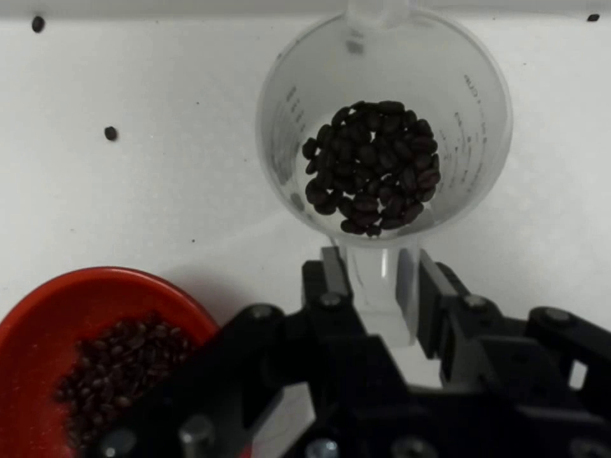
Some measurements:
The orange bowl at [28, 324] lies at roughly 26.3 centimeters from the camera.
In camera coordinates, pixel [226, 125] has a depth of 31.4 centimeters.
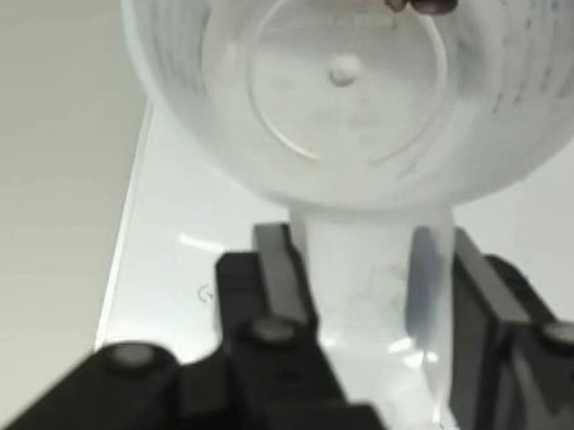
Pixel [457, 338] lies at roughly 15.1 centimeters from the camera.
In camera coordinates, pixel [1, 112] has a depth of 243.9 centimeters.
